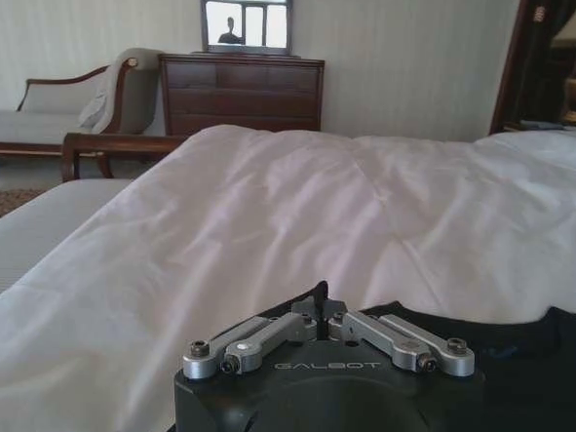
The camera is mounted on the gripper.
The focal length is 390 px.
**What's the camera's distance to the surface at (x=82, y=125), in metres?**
About 2.651 metres.

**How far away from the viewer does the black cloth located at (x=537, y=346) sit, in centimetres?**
About 35.9 centimetres.

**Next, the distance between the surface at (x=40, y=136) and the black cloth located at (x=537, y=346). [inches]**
About 118.6 inches.

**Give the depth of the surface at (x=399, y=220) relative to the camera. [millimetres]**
About 634 millimetres.

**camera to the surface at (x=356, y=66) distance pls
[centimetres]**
About 320.2 centimetres.

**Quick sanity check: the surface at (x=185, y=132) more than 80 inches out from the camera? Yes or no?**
Yes.

